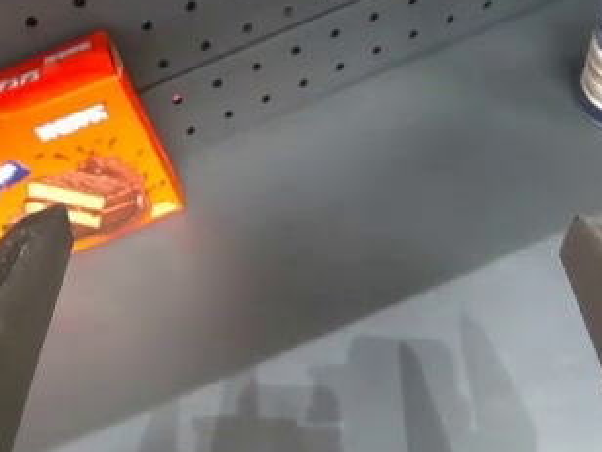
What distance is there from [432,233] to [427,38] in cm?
13.8

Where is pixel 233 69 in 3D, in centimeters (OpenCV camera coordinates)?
(-3.8, -8.7, 36.2)

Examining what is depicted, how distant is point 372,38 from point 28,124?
20.2cm

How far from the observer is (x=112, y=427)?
0.300 m

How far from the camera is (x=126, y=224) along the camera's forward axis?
0.360 metres

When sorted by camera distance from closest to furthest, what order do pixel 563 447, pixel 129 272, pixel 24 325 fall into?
pixel 24 325 → pixel 563 447 → pixel 129 272

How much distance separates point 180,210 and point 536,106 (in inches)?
8.31

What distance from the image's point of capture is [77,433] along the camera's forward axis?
30.0 cm

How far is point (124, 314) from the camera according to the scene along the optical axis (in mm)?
336

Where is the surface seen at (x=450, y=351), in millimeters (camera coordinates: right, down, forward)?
(69, 58, 297)

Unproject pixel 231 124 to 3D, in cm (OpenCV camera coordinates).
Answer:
(-4.2, -6.1, 38.7)

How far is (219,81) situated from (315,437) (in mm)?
202

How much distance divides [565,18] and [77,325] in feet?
1.128

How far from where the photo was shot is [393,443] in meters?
0.277

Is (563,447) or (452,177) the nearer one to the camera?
(563,447)

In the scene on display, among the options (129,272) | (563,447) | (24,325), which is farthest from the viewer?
(129,272)

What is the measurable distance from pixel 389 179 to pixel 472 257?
66mm

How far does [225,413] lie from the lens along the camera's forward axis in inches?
11.64

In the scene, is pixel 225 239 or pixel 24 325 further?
pixel 225 239

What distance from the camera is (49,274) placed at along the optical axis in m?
0.109

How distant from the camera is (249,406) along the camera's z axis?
0.973ft

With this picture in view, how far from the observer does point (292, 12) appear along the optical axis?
1.159 ft
